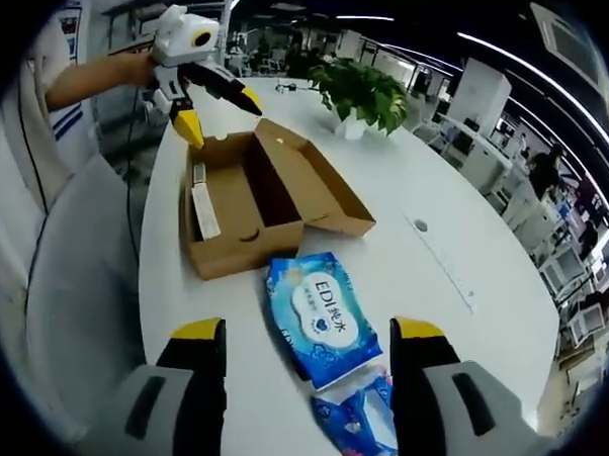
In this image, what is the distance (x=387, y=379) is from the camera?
20.3 centimetres

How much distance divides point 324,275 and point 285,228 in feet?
0.289

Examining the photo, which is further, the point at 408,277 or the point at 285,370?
the point at 408,277

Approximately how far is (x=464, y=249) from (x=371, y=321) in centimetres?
36.3

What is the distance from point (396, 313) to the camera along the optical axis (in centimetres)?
30.9

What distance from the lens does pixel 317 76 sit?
60.0 cm

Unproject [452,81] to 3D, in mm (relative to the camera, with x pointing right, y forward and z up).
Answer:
(3738, 3435, 3730)

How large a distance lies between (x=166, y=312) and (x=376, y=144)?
2.725ft

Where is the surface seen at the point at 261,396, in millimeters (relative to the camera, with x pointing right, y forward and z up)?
(-55, 202, -212)

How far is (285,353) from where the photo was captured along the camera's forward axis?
0.248 meters

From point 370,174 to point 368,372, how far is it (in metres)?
0.512

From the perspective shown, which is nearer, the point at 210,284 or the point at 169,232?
the point at 210,284

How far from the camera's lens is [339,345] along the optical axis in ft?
0.752

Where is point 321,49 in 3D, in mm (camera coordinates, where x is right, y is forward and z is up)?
(460, 4548, 5186)

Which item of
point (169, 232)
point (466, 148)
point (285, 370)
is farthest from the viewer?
point (466, 148)

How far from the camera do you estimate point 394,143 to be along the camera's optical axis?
0.809 metres

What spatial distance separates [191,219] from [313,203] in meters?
0.196

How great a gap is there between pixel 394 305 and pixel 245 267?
249 millimetres

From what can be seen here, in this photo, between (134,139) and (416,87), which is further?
(416,87)

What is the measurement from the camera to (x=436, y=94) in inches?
157.09

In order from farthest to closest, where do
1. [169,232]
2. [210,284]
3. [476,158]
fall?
1. [476,158]
2. [169,232]
3. [210,284]

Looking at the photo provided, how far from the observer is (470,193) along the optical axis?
2.231 ft

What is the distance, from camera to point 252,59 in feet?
13.856
